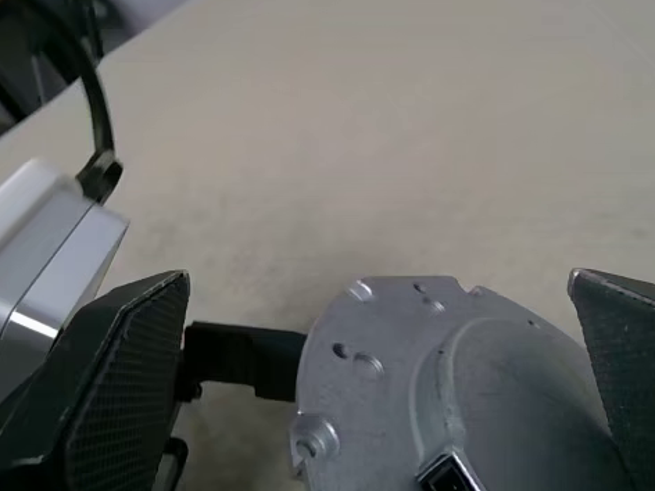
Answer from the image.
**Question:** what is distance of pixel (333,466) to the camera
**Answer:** 8.1 centimetres from the camera.

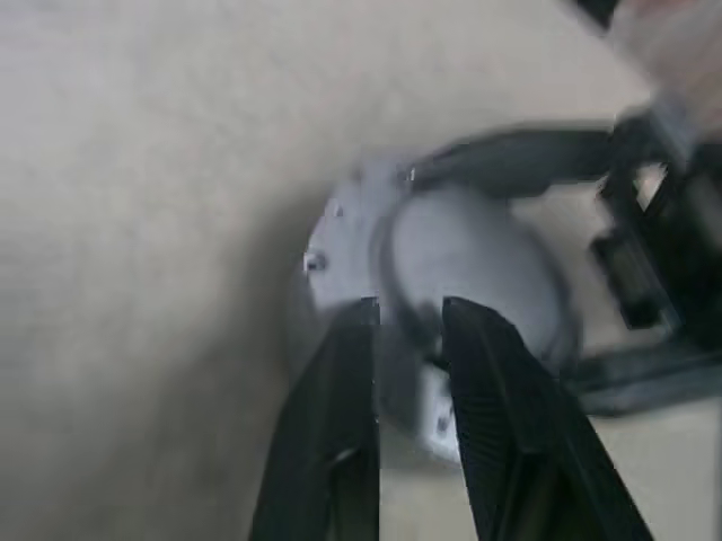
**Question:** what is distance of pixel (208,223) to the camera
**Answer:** 11.3 centimetres from the camera.

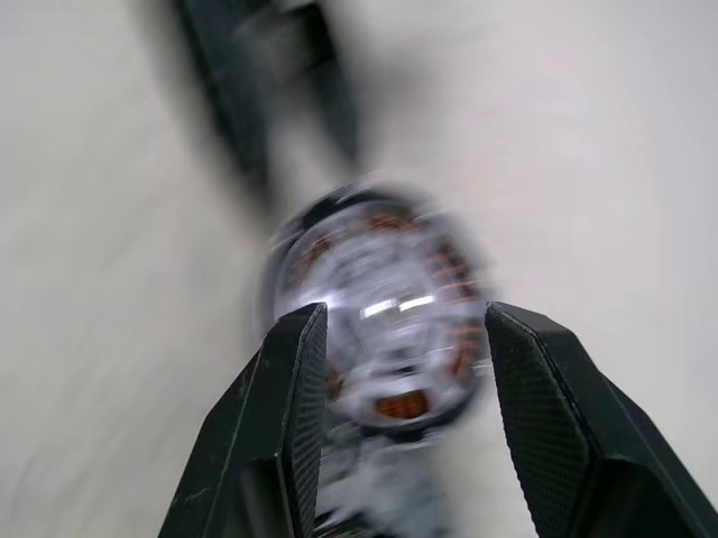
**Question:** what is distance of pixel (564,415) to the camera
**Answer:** 6.5 centimetres from the camera.

